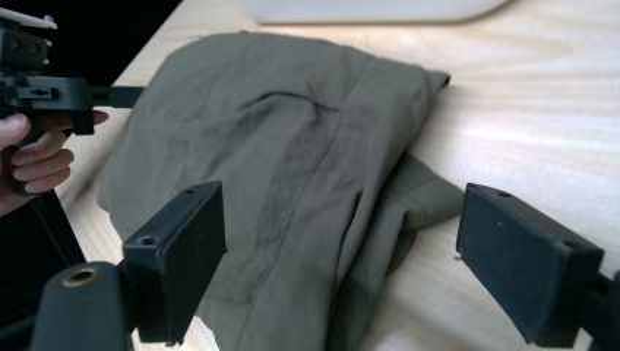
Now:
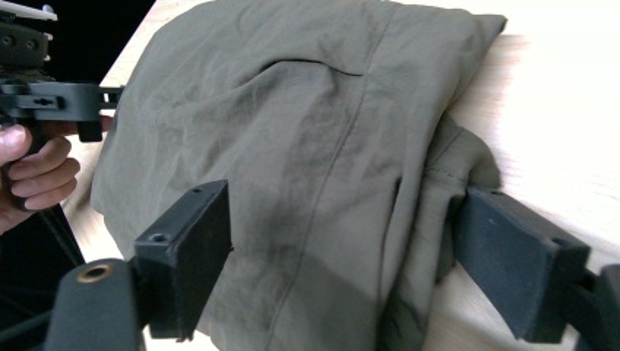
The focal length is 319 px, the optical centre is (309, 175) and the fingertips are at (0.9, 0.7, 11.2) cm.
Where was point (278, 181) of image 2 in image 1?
[266, 188]
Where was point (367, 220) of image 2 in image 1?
[332, 221]
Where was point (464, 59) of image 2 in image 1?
[413, 107]
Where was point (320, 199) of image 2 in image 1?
[298, 204]
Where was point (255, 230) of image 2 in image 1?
[245, 225]
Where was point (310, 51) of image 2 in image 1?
[300, 88]
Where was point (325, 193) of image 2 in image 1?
[302, 200]
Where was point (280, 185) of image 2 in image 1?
[267, 191]
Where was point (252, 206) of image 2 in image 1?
[244, 207]
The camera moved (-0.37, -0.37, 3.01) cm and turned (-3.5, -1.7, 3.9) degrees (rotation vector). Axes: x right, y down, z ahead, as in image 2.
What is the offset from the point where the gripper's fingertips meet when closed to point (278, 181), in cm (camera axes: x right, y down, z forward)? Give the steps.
Same point in image 1: (266, 188)
Lens distortion: small
Without the rotation = (266, 188) rotated by (3.5, 1.7, -3.9) degrees = (276, 171)
Disparity in y = 171 - 181 = -10 px
Pixels from centre = 171 - 175 = -4 px
Depth = (focal length * move down - pixels from centre * move ahead) / disparity = (319 * (-0.37) - (-4) * 3.01) / (-10) = (-118.03 - (-12.04)) / (-10) = -105.99 / (-10) = 10.6 cm
Right of the camera = (x - centre x) * depth / focal length = (278 - 309) * 10.6 / 319 = -1.0 cm
Down from the camera = (y - centre y) * depth / focal length = (181 - 175) * 10.6 / 319 = 0.2 cm
Offset = (right, down, depth) - fingertips = (-1.0, 0.2, 10.6) - (0.9, 0.7, 11.2) = (-1.9, -0.5, -0.6) cm
Between the fingers? yes
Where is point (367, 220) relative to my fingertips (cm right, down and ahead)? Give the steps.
Same point in image 1: (332, 221)
Lens distortion: small
Without the rotation = (332, 221) rotated by (3.5, 1.7, -3.9) degrees = (344, 199)
Disparity in x = 344 - 367 = -23 px
Pixels from centre = 344 - 309 = 35 px
Depth = (focal length * move right - pixels from centre * move ahead) / disparity = (319 * (-0.37) - 35 * 3.01) / (-23) = (-118.03 - 105.35) / (-23) = -223.38 / (-23) = 9.7 cm
Right of the camera = (x - centre x) * depth / focal length = (367 - 309) * 9.7 / 319 = 1.8 cm
Down from the camera = (y - centre y) * depth / focal length = (220 - 175) * 9.7 / 319 = 1.4 cm
Offset = (right, down, depth) - fingertips = (1.8, 1.4, 9.7) - (0.9, 0.7, 11.2) = (0.9, 0.7, -1.5) cm
Between the fingers? yes
